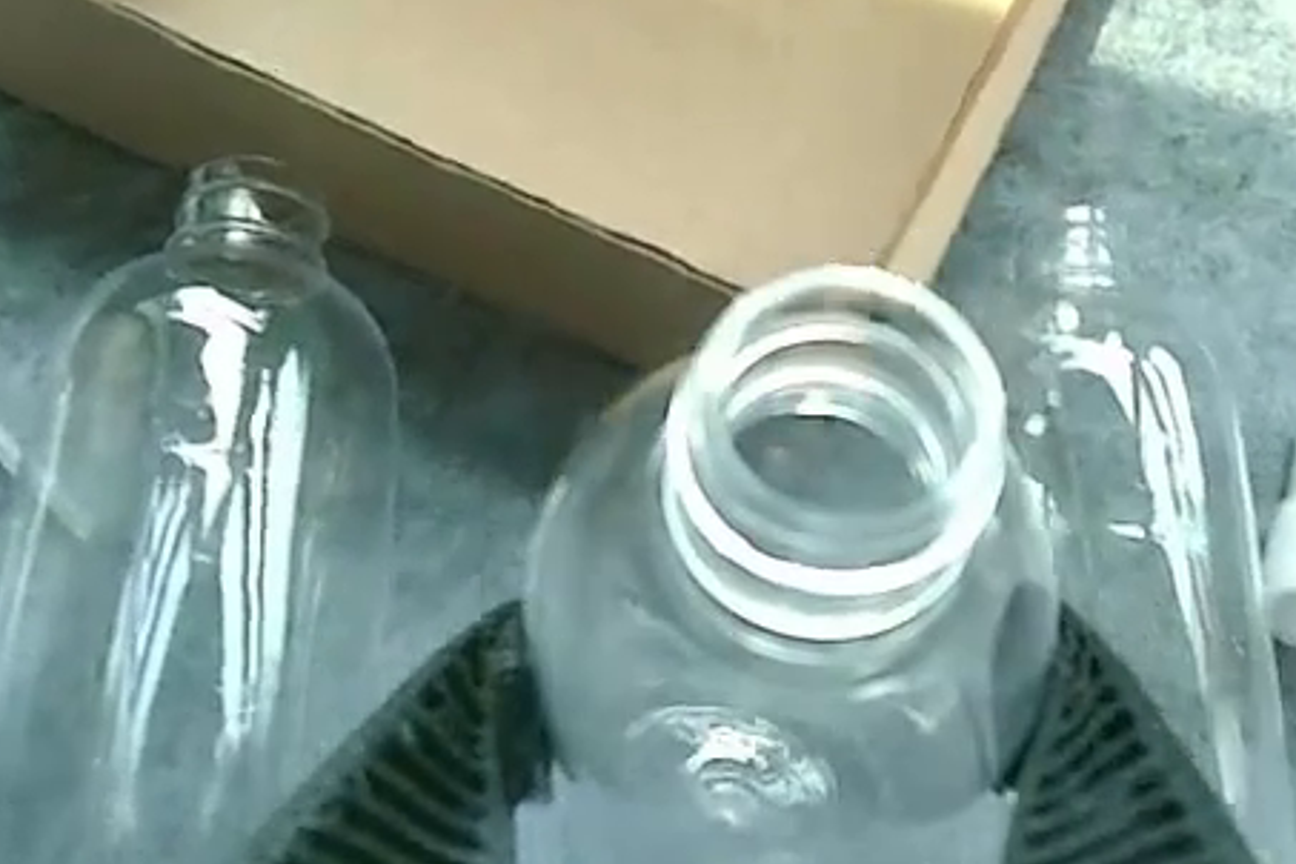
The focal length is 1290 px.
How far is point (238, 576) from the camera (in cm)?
17.2
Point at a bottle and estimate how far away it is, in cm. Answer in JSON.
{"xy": [195, 579], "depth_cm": 17.1}
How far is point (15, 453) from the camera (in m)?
0.174
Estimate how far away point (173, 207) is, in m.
0.193
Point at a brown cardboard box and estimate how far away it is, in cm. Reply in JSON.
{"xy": [627, 12], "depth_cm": 21.8}
